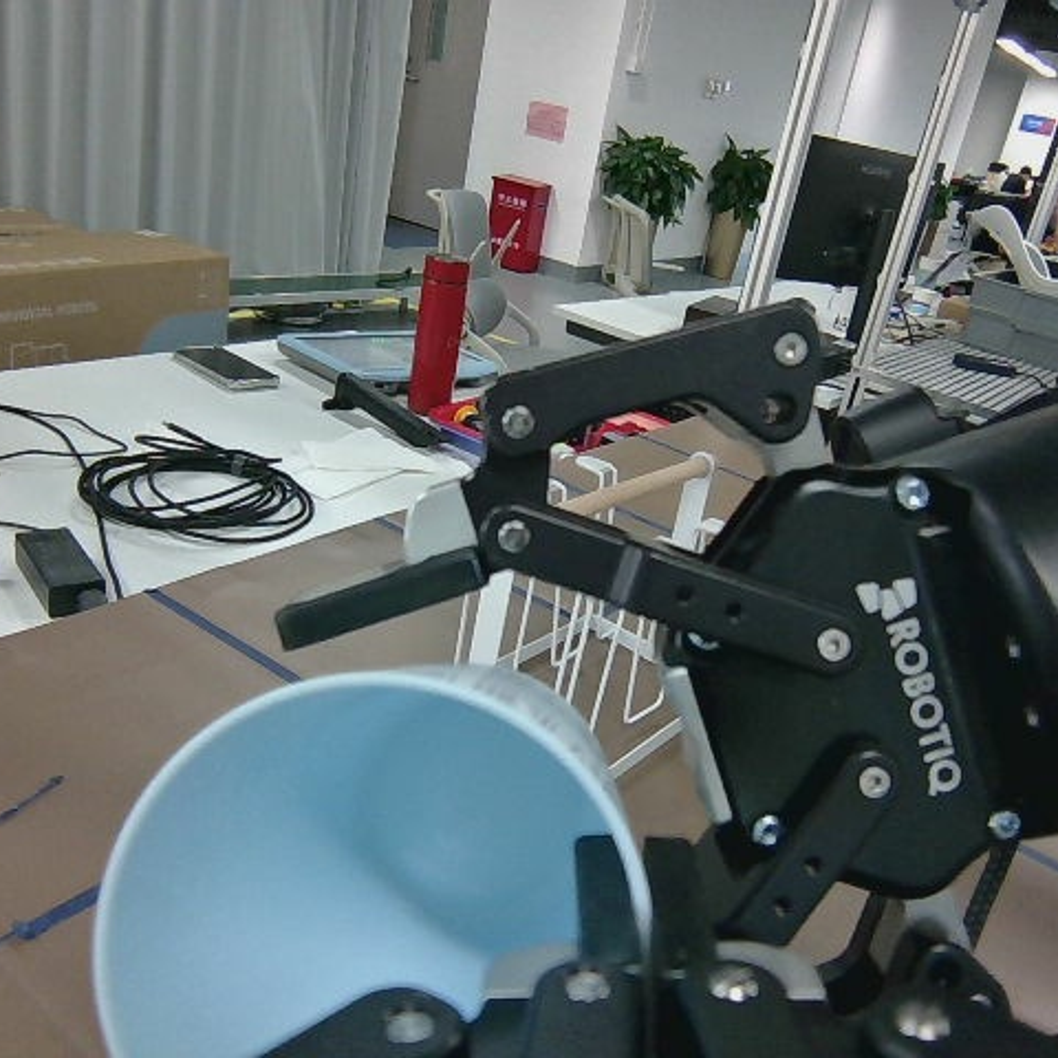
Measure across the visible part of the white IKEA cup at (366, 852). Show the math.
Actual size ~ 8.1 cm
Edges: (100, 897), (619, 810)
Size in the image = sqrt((619 - 100)**2 + (897 - 810)**2) = 526 px
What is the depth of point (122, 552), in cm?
95.4
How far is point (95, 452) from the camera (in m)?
1.138
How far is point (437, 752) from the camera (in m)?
0.208
